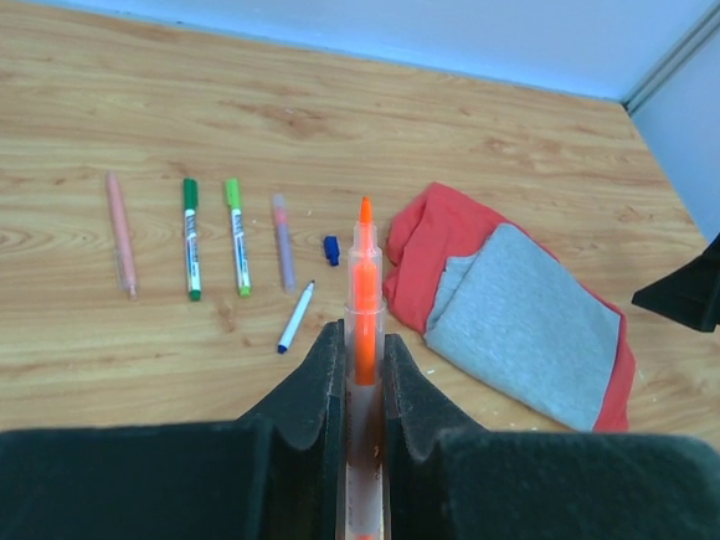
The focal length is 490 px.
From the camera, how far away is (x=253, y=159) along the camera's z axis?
56.5cm

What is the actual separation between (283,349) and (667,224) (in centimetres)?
67.6

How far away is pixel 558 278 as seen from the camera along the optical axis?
22.27 inches

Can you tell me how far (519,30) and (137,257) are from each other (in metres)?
0.680

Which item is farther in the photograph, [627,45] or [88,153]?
[627,45]

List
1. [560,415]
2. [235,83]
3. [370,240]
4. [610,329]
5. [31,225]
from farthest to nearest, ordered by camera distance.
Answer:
[235,83] > [610,329] > [560,415] > [31,225] > [370,240]

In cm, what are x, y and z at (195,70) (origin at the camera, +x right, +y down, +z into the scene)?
(-20.5, -24.9, 61.0)

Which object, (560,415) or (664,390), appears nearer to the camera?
(560,415)

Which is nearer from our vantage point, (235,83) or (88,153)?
(88,153)

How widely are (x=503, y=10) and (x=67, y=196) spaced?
0.658 metres

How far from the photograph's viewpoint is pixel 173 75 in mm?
594

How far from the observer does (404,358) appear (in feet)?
0.387

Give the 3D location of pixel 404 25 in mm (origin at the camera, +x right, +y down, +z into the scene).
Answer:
(66, -367, 731)

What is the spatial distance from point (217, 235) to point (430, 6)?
18.97 inches

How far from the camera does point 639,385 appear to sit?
575mm

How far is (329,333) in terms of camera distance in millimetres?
140

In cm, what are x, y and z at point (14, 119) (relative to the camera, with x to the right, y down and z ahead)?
(-34.6, -15.0, 49.0)

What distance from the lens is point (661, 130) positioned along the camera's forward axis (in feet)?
3.039

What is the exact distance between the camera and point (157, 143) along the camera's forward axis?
53.3 cm

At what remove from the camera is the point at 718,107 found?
2.720 ft

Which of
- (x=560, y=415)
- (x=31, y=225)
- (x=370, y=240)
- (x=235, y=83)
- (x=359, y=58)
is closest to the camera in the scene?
(x=370, y=240)

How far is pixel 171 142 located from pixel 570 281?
48.6 centimetres

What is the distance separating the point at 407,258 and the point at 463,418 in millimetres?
437
